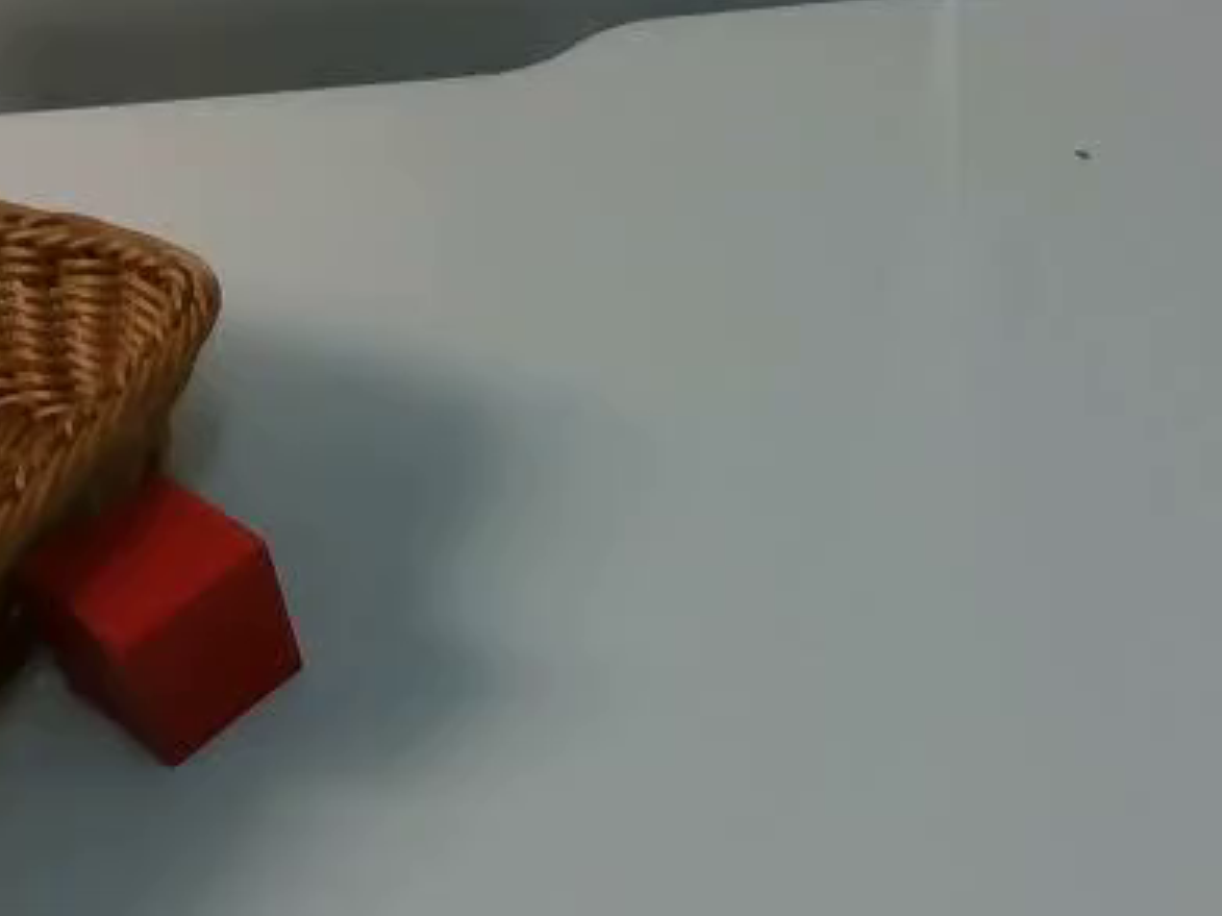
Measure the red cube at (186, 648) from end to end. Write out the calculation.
Physical size ≈ 6.5 cm
Edges: (109, 512), (229, 724)
Size in the image = √((229 - 109)² + (724 - 512)²) = 244 px
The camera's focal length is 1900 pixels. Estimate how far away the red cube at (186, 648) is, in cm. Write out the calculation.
Distance = focal length · physical size / size in the image = 1900 · 6.5 / 244 = 50.6 cm
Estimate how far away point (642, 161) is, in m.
0.690
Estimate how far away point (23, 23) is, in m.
0.784
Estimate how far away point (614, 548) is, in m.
0.556
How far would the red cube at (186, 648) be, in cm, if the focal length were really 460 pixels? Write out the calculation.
Distance = focal length · physical size / size in the image = 460 · 6.5 / 244 = 12.3 cm
